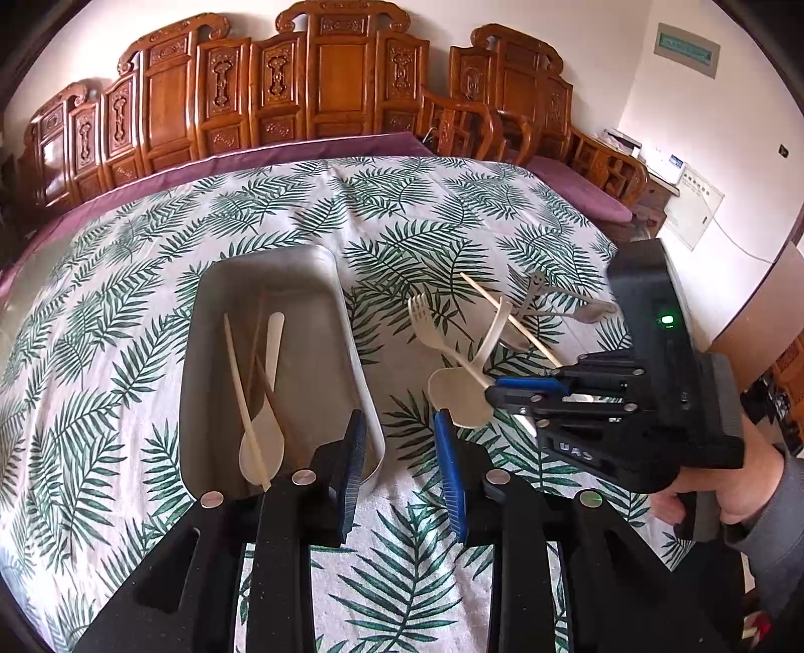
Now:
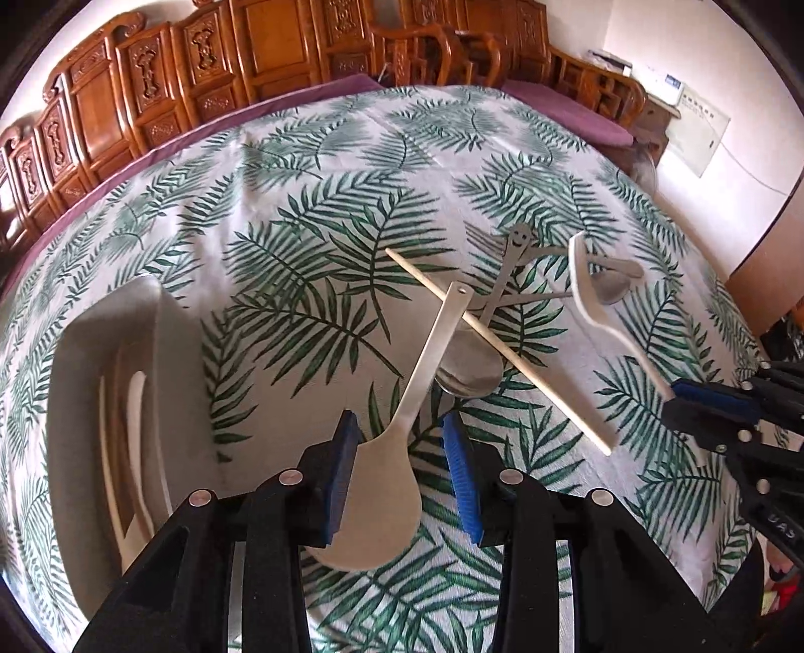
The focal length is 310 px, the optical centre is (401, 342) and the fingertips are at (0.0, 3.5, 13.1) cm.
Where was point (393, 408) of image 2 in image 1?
[470, 355]
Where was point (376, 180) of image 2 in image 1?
[446, 229]
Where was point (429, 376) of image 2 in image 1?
[494, 337]
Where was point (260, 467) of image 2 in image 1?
[389, 381]
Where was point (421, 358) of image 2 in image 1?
[490, 327]
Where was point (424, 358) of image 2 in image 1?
[491, 328]
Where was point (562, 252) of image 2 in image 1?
[563, 291]
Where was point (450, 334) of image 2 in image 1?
[503, 324]
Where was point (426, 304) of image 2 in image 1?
[485, 307]
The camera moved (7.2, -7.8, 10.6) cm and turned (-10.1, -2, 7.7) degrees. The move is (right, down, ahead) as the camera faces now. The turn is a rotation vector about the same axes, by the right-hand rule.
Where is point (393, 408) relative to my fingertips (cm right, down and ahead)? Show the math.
Same point in image 1: (470, 355)
Lens distortion: small
Corrected for the turn = (470, 355) rotated by (10.1, 2, -7.7) degrees = (480, 290)
Disparity in y = 290 - 408 = -118 px
Pixels from centre = 290 - 342 = -52 px
Depth = (focal length · move down - pixels from centre · move ahead) / disparity = (310 · (-7.8) - (-52) · 10.6) / (-118) = (-2418 - (-551.2)) / (-118) = -1866.8 / (-118) = 15.8 cm
Right of the camera = (x - centre x) · depth / focal length = (393 - 401) · 15.8 / 310 = -0.4 cm
Down from the camera = (y - centre y) · depth / focal length = (408 - 342) · 15.8 / 310 = 3.4 cm
From the fingertips = (right, down, depth) - fingertips = (-0.4, 3.4, 15.8) - (0.0, 3.5, 13.1) = (-0.4, -0.1, 2.7) cm
Between the fingers? no
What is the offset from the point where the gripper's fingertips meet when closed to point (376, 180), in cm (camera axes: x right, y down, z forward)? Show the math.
Same point in image 1: (446, 229)
Lens distortion: too large to triangulate
Depth by eye ≈ 25.6 cm
Right of the camera ≈ -2.3 cm
Down from the camera ≈ -14.8 cm
From the fingertips = (right, down, depth) - fingertips = (-2.3, -14.8, 25.6) - (0.0, 3.5, 13.1) = (-2.3, -18.3, 12.5) cm
Between the fingers? no
